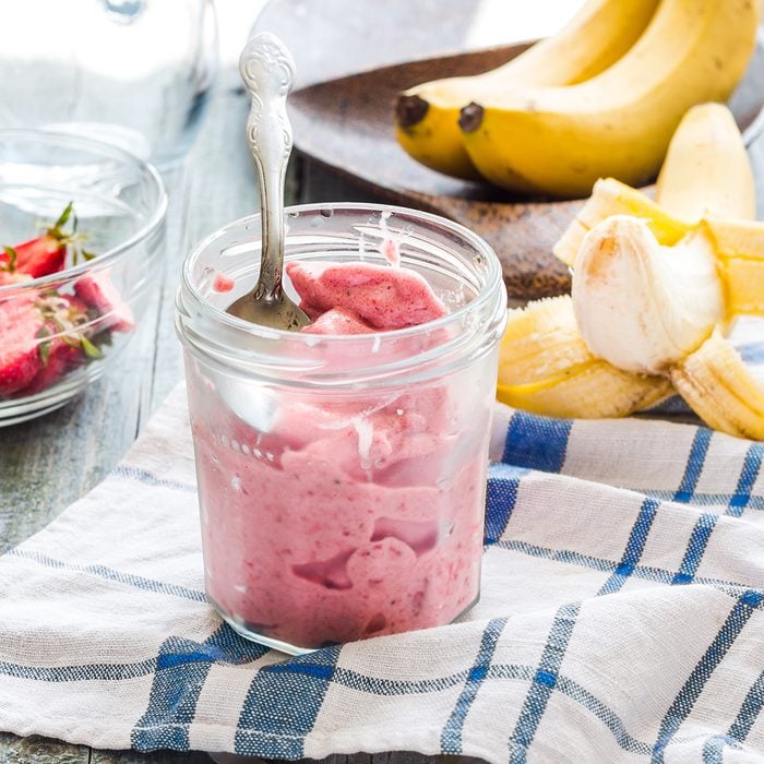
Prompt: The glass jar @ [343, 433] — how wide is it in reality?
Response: About 79 millimetres

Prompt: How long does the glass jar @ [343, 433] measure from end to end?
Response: About 118 millimetres

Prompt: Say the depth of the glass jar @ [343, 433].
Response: About 502 millimetres

